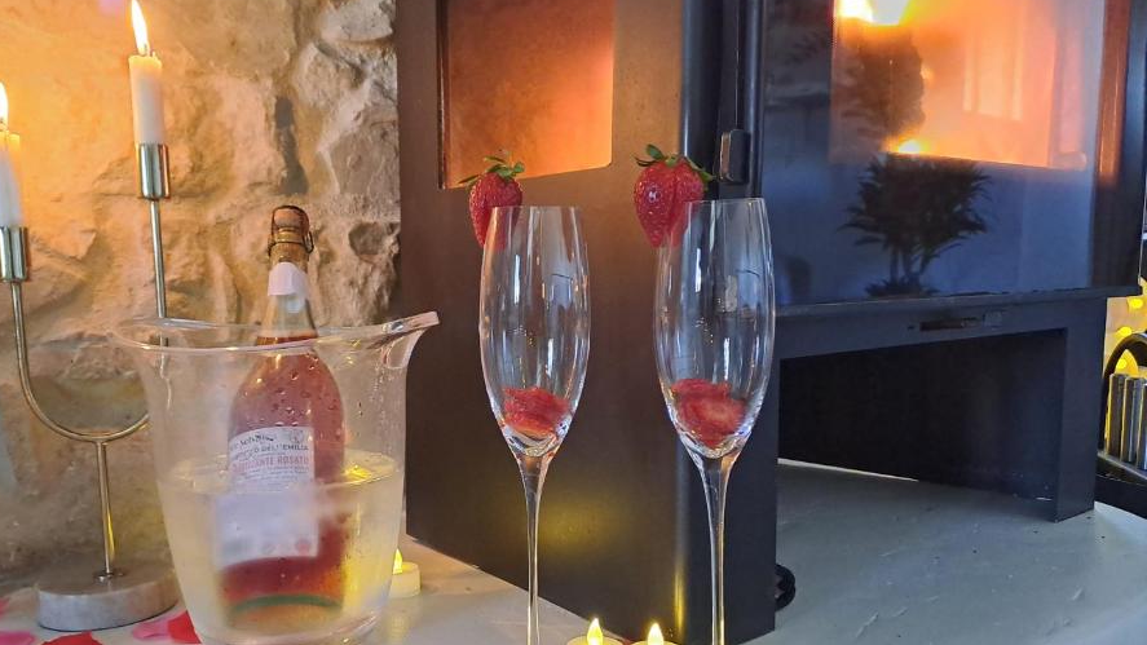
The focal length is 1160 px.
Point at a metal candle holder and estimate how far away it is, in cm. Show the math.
Pixel: (111, 581)
Edges: (100, 628), (136, 148)
Size in the image = √((136 - 100)² + (628 - 148)²) = 481 px
Actual size ≈ 34.4 cm
Distance = focal length × actual size / size in the image = 1160 × 34.4 / 481 = 83.0 cm
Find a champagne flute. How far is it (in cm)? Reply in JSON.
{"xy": [718, 381], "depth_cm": 63.9}
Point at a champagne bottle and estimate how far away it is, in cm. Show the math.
Pixel: (283, 460)
Edges: (279, 631), (292, 206)
Size in the image = √((292 - 279)² + (631 - 206)²) = 425 px
Actual size ≈ 27.2 cm
Distance = focal length × actual size / size in the image = 1160 × 27.2 / 425 = 74.2 cm
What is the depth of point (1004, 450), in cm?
113.5
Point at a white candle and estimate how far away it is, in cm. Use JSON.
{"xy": [146, 85], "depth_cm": 81.0}
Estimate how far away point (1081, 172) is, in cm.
99.4
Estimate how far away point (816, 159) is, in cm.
76.8
